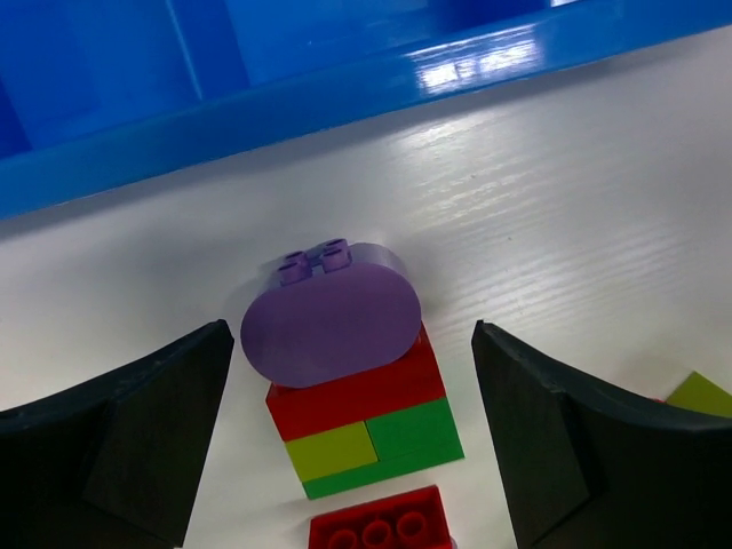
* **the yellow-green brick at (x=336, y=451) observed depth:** 16.8 cm
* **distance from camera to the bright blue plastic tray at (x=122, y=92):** 15.6 cm
